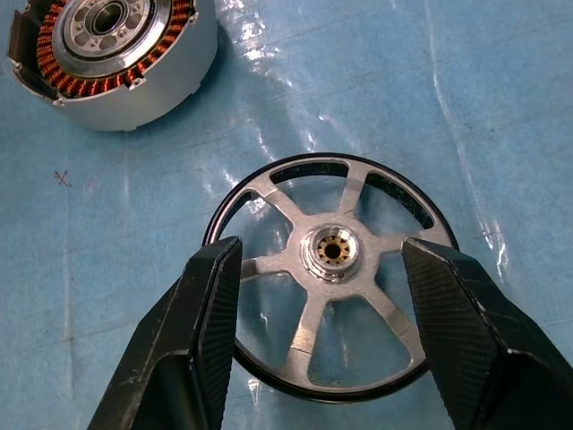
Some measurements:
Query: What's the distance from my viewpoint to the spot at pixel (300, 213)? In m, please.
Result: About 0.114 m
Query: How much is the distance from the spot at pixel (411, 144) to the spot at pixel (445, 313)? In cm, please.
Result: About 8.3 cm
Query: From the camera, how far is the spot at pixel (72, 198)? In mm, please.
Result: About 162 mm
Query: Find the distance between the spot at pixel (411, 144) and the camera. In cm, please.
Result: About 14.1 cm
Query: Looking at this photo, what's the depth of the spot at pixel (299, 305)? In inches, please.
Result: About 5.0 in
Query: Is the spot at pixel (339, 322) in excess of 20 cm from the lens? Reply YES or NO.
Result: NO
